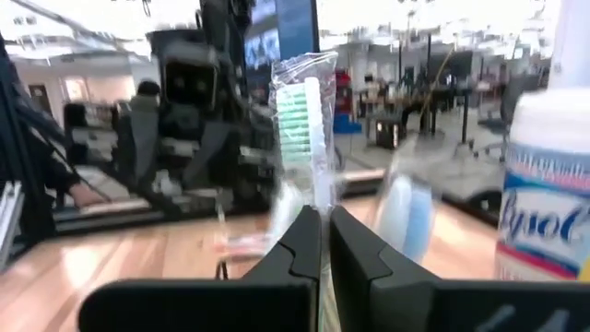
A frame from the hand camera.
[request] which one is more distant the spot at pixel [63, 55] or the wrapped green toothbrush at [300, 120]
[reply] The spot at pixel [63, 55], it's more distant.
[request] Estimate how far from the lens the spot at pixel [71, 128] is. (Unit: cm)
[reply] It's 24 cm away.
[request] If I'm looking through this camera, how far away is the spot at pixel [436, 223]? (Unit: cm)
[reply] Depth: 50 cm.
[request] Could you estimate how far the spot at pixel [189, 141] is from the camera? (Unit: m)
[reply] Somewhere near 0.26 m.
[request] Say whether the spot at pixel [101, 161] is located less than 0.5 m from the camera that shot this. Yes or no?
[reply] yes
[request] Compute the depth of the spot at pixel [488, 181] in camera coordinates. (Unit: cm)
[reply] I'd estimate 311 cm.
